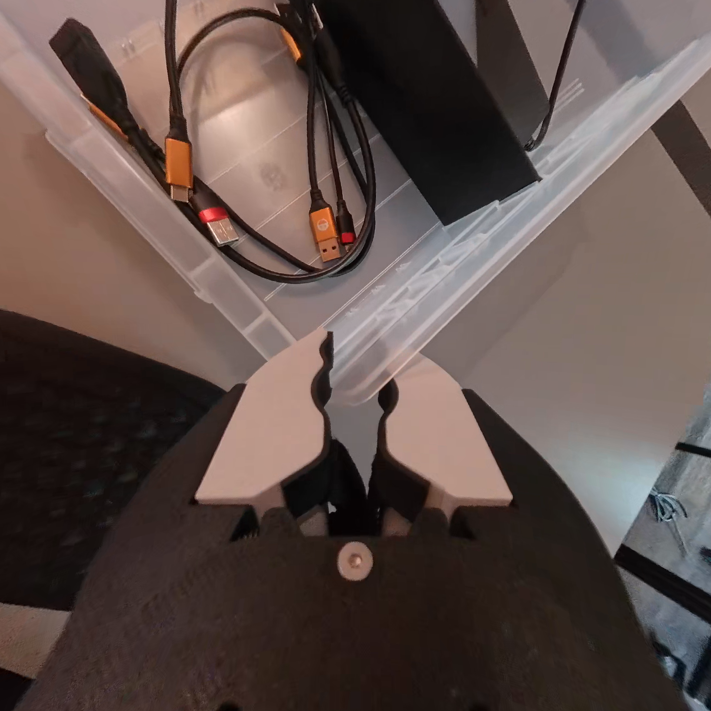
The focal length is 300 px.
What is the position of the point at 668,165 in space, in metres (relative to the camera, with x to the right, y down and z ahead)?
(0.284, -0.172, 0.270)

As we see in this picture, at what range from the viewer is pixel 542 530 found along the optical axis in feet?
0.191

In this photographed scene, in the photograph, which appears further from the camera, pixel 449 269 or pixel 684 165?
pixel 684 165

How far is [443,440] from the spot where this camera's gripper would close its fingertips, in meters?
0.078

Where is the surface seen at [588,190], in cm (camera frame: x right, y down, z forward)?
(19.3, -13.7, 24.7)

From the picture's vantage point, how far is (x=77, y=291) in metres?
0.157

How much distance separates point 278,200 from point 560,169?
152 millimetres

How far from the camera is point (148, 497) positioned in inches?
2.48

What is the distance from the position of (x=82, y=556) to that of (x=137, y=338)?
0.110 meters

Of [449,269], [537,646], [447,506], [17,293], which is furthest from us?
[17,293]

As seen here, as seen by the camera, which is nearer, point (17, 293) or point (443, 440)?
point (443, 440)

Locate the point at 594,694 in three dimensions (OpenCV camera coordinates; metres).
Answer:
(0.030, 0.043, 0.038)

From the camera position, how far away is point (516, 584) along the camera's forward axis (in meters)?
0.047

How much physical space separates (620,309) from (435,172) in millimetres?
212

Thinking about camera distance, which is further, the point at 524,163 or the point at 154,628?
the point at 524,163

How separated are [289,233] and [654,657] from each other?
8.01 inches

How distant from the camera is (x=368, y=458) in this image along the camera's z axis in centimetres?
20.4

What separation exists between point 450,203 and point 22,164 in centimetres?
23.1

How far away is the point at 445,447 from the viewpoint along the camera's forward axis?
0.075 metres

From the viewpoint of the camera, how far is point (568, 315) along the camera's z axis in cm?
24.7

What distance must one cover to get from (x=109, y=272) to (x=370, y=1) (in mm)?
185

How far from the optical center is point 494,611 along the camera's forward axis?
4.4 centimetres

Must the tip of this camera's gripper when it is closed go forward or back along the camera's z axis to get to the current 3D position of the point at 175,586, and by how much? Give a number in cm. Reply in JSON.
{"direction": "back", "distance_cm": 9.8}

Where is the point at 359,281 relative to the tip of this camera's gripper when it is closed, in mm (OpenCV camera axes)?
(3, -41, 53)

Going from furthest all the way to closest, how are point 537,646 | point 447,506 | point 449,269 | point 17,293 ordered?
1. point 17,293
2. point 449,269
3. point 447,506
4. point 537,646

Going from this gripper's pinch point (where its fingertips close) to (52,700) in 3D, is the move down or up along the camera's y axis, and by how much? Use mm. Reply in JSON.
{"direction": "down", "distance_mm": 53}

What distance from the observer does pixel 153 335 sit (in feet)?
0.548
